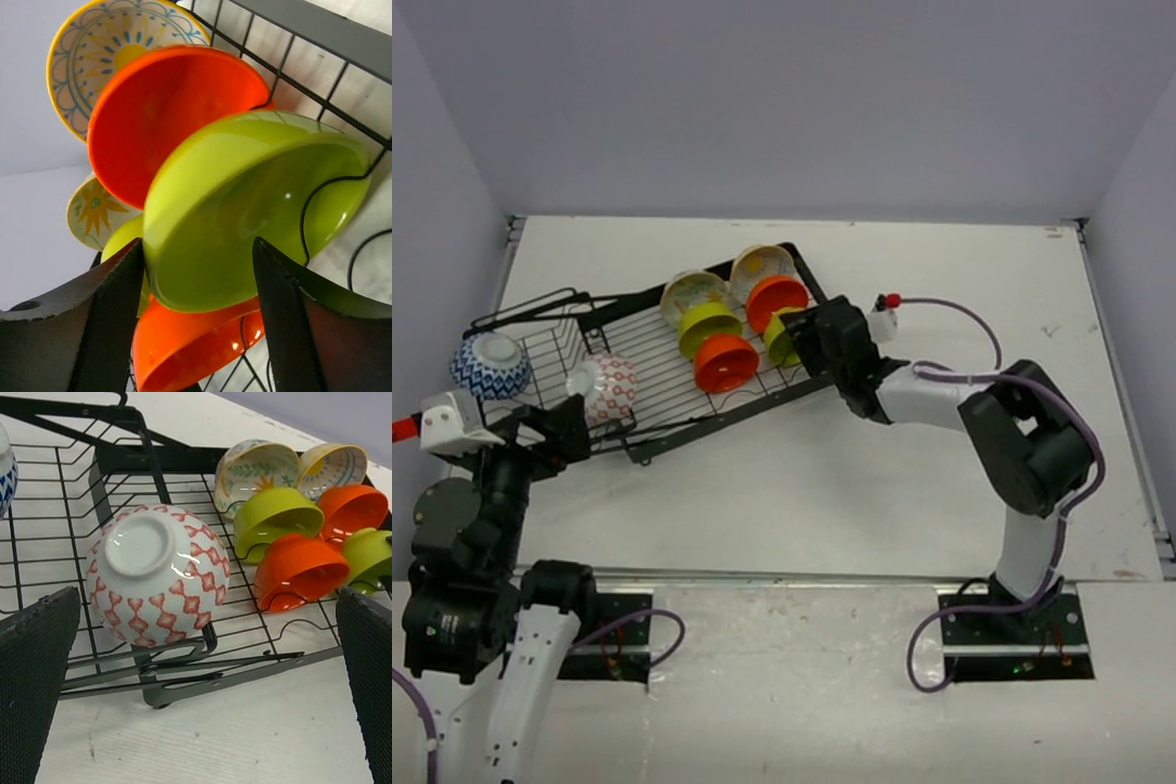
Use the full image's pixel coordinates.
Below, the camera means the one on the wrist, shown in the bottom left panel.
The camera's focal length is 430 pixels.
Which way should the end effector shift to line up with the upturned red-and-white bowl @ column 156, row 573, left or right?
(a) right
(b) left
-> b
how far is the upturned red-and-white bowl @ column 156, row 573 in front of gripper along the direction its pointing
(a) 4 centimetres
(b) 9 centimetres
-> b
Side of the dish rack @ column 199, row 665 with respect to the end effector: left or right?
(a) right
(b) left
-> b
